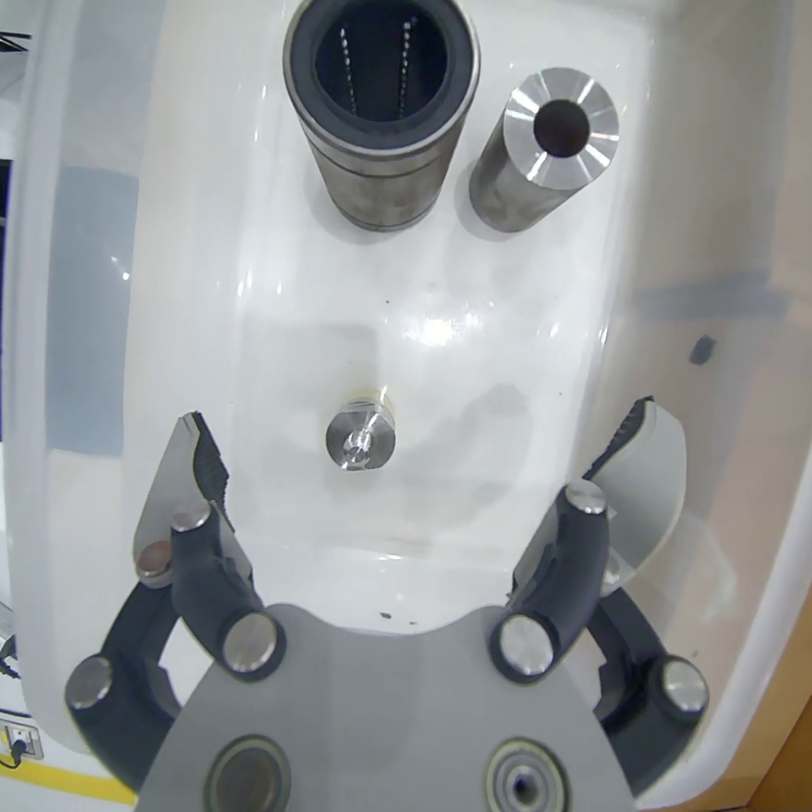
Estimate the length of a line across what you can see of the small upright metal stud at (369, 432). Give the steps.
True size: about 2.5 cm
Edge pixels: (325, 440), (394, 428)
Size in pixels = sqrt((394 - 325)^2 + (440 - 428)^2) = 70 px
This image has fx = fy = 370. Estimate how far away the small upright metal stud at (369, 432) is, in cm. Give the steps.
Depth = focal length * true size / size in pixels = 370 * 2.5 / 70 = 13.2 cm
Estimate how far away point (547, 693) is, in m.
0.05
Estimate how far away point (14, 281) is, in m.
0.07
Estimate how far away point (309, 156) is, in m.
0.16
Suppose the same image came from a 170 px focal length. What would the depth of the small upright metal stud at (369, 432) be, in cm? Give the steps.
Depth = focal length * true size / size in pixels = 170 * 2.5 / 70 = 6.1 cm
